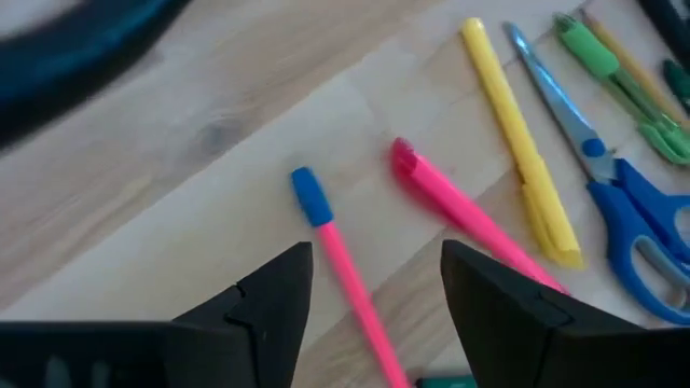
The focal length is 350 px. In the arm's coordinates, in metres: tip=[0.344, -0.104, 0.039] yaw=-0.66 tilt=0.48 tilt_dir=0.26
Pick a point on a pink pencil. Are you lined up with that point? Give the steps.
Pink pencil: pixel (325, 220)
Where the gripper would land: (341, 244)
Gap right in the picture ≈ -0.007 m
Gap up in the picture ≈ 0.011 m
Picture right, in the arm's axes = (cos(yaw), sin(yaw)) = (cos(-0.66), sin(-0.66)) = (0.790, -0.613)
Picture up, in the arm's axes = (-sin(yaw), cos(yaw)) = (0.613, 0.790)
Move = gap right · picture right + gap up · picture up = -0.007 · (0.790, -0.613) + 0.011 · (0.613, 0.790) = (0.001, 0.013) m
Goal = tip + move = (0.344, -0.104) + (0.001, 0.013) = (0.345, -0.091) m
Length of the move = √(0.001² + 0.013²) = 0.013 m
Lined up (within 0.02 m)? 0.013 < 0.02, so yes
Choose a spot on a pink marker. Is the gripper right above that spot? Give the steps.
Pink marker: pixel (464, 217)
Where the gripper would land: (341, 244)
Gap right in the picture ≈ 0.058 m
Gap up in the picture ≈ 0.011 m
Picture right, in the arm's axes = (cos(yaw), sin(yaw)) = (cos(-0.66), sin(-0.66)) = (0.790, -0.613)
Picture up, in the arm's axes = (-sin(yaw), cos(yaw)) = (0.613, 0.790)
Move = gap right · picture right + gap up · picture up = 0.058 · (0.790, -0.613) + 0.011 · (0.613, 0.790) = (0.053, -0.027) m
Goal = tip + move = (0.344, -0.104) + (0.053, -0.027) = (0.397, -0.131) m
Length of the move = √(0.053² + (-0.027)²) = 0.059 m
Lined up (within 0.02 m)? 0.059 ≥ 0.02, so no
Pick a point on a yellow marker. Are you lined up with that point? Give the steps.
Yellow marker: pixel (518, 141)
Where the gripper would land: (341, 244)
Gap right in the picture ≈ 0.090 m
Gap up in the picture ≈ 0.048 m
Picture right, in the arm's axes = (cos(yaw), sin(yaw)) = (cos(-0.66), sin(-0.66)) = (0.790, -0.613)
Picture up, in the arm's axes = (-sin(yaw), cos(yaw)) = (0.613, 0.790)
Move = gap right · picture right + gap up · picture up = 0.090 · (0.790, -0.613) + 0.048 · (0.613, 0.790) = (0.101, -0.017) m
Goal = tip + move = (0.344, -0.104) + (0.101, -0.017) = (0.445, -0.121) m
Length of the move = √(0.101² + (-0.017)²) = 0.102 m
Lined up (within 0.02 m)? 0.102 ≥ 0.02, so no
